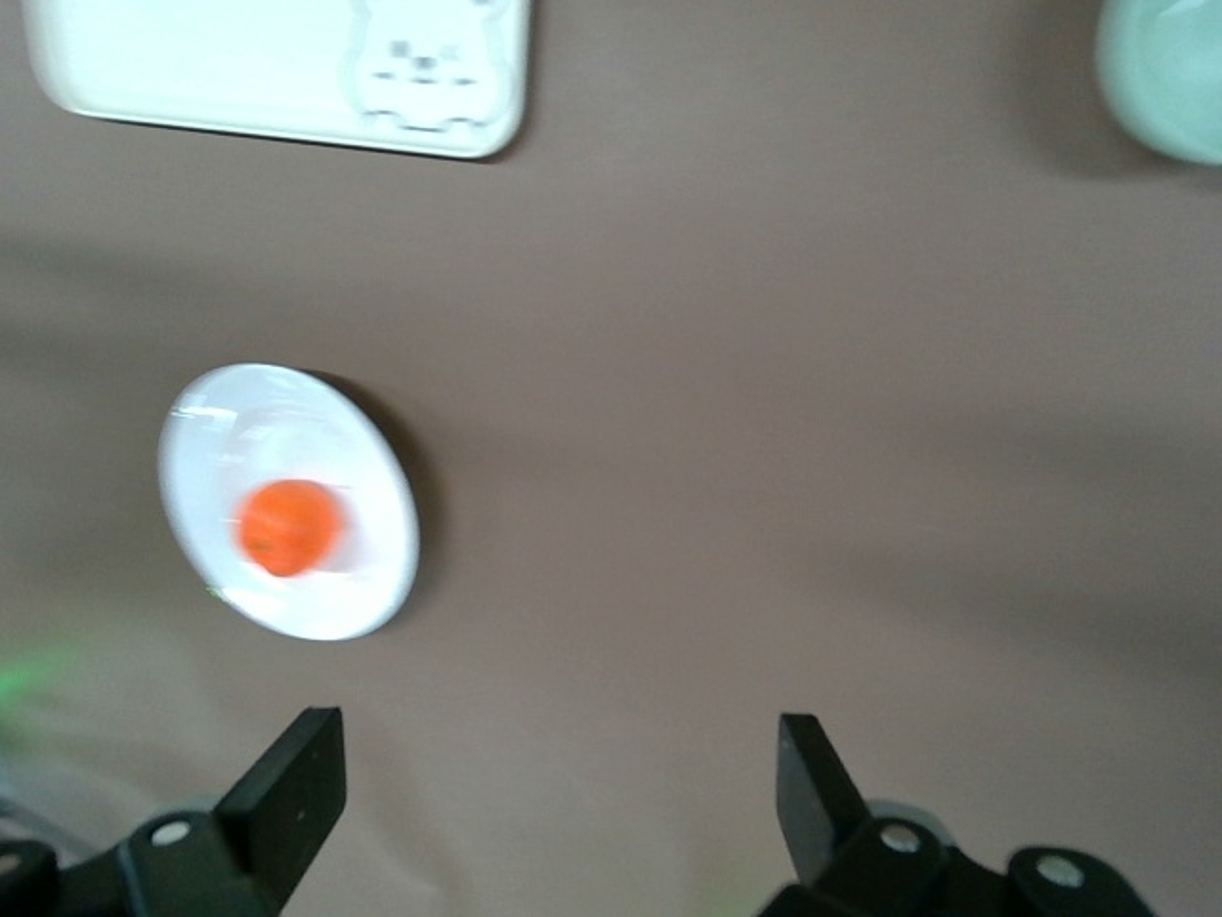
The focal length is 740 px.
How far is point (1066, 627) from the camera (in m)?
0.45
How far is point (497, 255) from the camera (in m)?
0.49
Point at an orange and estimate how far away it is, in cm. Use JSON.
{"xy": [291, 526], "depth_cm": 53.8}
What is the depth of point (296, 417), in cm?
56.9
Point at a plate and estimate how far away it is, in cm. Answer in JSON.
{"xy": [363, 583], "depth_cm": 59.6}
